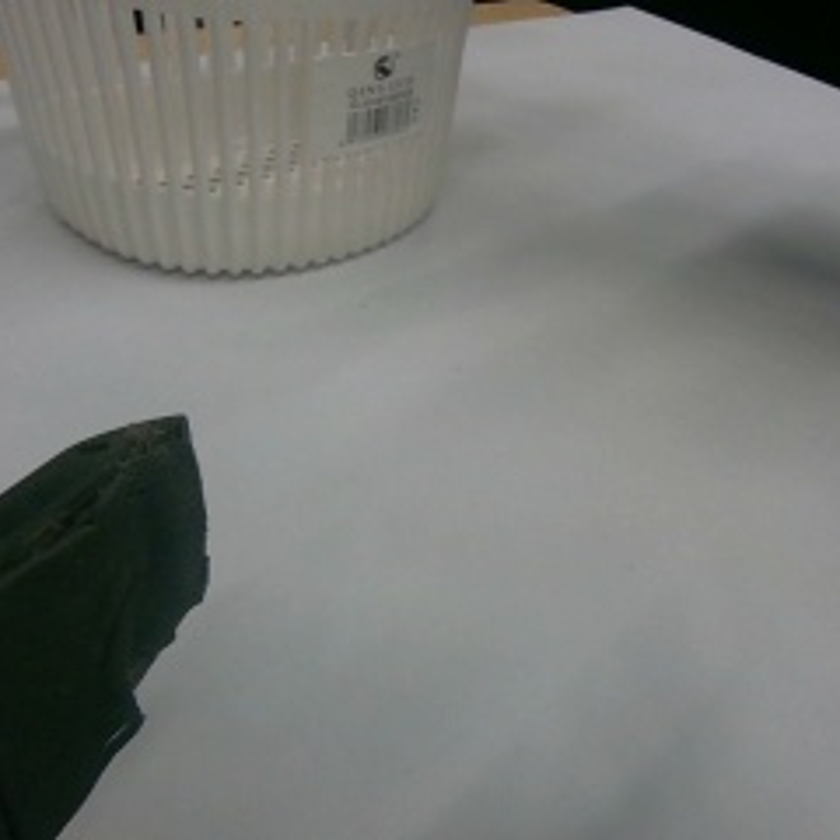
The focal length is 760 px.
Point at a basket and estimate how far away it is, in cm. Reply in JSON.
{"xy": [239, 120], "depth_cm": 21.8}
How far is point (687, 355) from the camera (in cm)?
26.9
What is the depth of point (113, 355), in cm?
21.8
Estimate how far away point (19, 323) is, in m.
0.221
